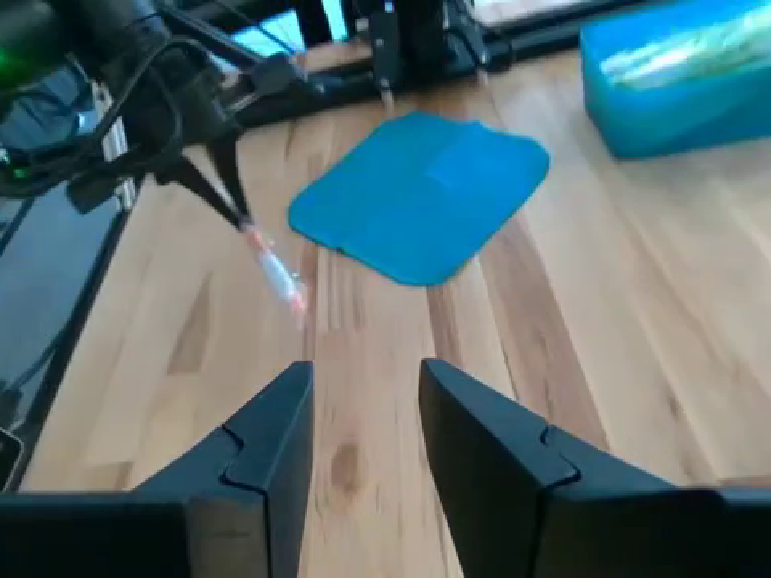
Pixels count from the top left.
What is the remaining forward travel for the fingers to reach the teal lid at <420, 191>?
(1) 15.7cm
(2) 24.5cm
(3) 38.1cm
3
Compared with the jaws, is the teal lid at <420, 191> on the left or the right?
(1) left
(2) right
2
